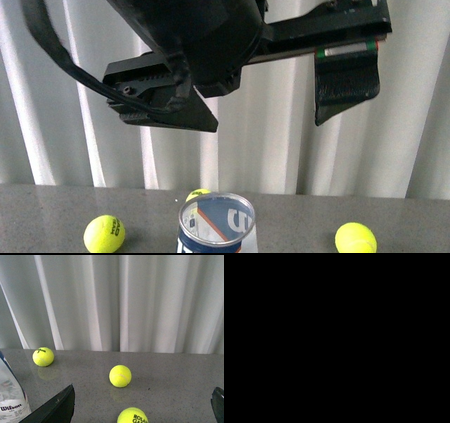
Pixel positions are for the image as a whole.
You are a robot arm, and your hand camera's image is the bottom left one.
The forward distance from the fingertips along the gripper's pointing direction to the can at (x=7, y=393) is 131 mm.
To grasp the can at (x=7, y=393), the jaws have to slide left.
In my own camera frame, to point at the can at (x=7, y=393) I have to go down.
